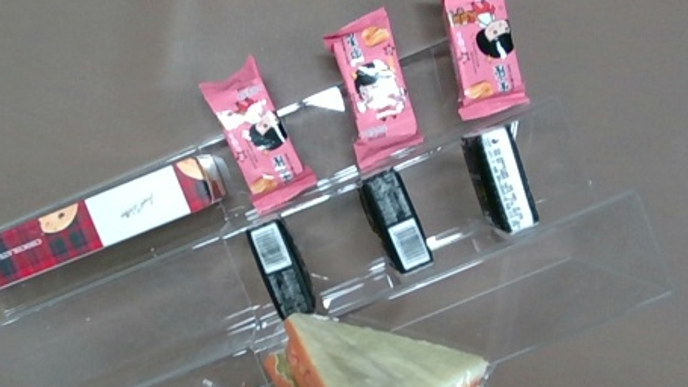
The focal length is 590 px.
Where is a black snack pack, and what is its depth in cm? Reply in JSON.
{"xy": [384, 198], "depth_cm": 41.1}
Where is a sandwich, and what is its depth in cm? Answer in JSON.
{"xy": [351, 381], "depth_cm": 33.3}
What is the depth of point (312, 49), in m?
0.550
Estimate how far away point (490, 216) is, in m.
0.429
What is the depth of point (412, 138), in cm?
49.7
